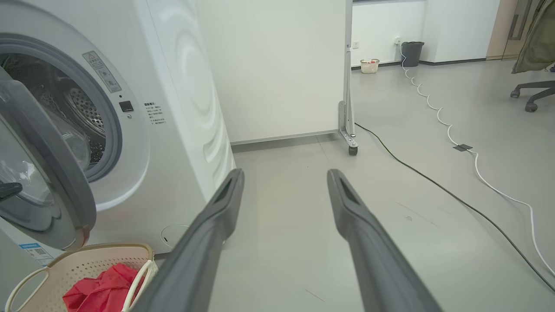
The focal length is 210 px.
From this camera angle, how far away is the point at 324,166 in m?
1.009

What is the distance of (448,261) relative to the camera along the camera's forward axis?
1.786ft

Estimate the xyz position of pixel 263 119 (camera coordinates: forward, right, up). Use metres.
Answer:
(1.111, -0.073, 0.275)

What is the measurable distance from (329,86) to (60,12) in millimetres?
939

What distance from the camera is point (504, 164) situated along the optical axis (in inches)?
33.35

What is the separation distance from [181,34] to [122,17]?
20.8 cm

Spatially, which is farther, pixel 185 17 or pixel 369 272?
pixel 185 17

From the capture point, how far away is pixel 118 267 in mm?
529

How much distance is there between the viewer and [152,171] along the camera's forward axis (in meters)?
0.504

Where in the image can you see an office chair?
[537,49]

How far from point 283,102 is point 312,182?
436 mm

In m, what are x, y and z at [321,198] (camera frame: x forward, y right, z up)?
(0.823, 0.165, -0.096)

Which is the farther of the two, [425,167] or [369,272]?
[425,167]

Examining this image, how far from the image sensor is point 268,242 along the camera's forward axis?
2.241ft

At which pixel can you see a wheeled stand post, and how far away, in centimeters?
(347,86), 102.9 centimeters

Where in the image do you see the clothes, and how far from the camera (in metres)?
[104, 290], 0.435 metres

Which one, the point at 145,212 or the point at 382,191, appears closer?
the point at 145,212

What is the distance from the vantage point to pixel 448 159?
925 millimetres

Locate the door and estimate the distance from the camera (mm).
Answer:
(47, 173), 291 mm

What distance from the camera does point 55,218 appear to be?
0.363 meters

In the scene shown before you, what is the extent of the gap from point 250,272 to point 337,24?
993 mm

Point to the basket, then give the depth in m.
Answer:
(86, 253), 0.537 m
